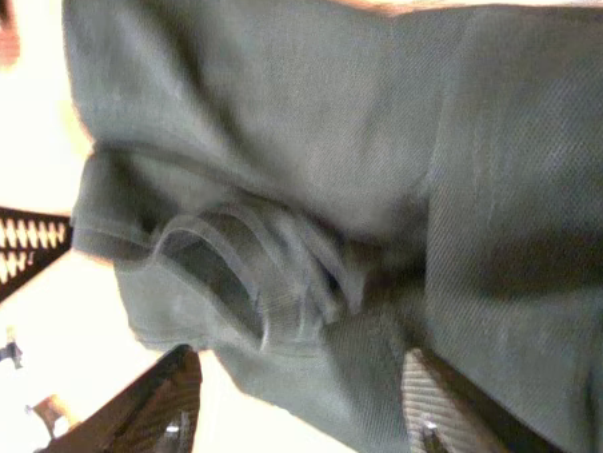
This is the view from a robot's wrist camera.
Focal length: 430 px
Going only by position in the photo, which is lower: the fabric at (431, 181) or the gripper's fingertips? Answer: The gripper's fingertips are lower in the photo.
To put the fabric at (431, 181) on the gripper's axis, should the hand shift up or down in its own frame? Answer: Shift up.
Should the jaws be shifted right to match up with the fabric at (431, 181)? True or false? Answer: true
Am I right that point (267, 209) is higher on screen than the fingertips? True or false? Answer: True.
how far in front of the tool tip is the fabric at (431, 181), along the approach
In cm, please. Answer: That'd be 5.8 centimeters.
